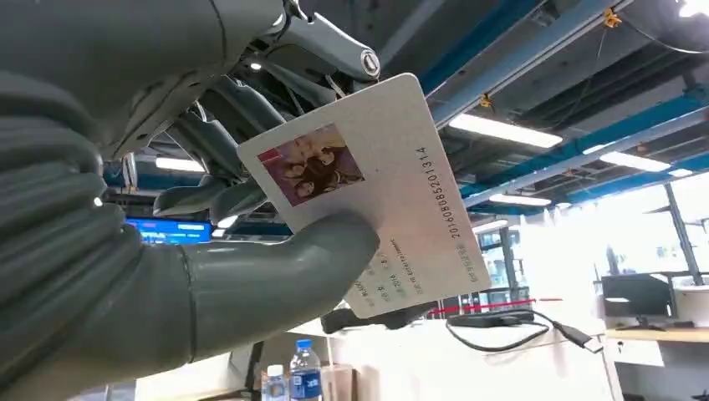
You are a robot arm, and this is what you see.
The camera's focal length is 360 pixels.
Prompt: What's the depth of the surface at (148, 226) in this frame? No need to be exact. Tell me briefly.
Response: Around 4.8m.

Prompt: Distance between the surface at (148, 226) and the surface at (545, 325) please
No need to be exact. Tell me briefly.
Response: Somewhere around 5.3m.

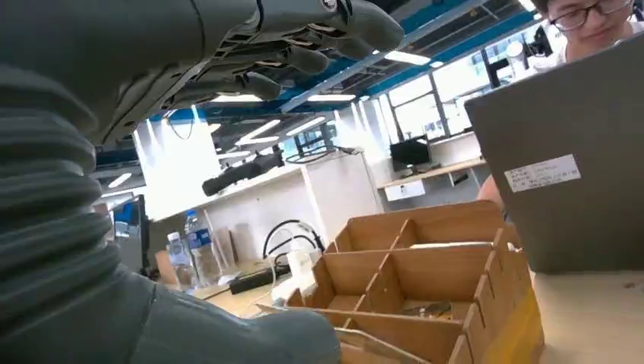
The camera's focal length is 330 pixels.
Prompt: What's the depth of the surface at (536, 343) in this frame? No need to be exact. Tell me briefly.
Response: Around 0.3m.

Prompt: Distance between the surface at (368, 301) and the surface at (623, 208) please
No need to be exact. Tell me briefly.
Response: Somewhere around 0.3m.

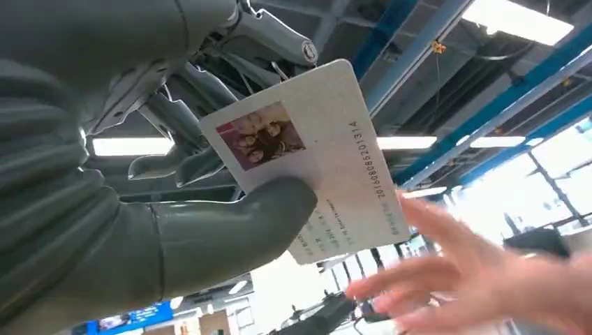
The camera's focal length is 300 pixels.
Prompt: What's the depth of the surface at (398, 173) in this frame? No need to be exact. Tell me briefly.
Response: Around 4.6m.

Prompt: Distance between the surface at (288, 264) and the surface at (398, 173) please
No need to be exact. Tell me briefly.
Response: Somewhere around 2.1m.

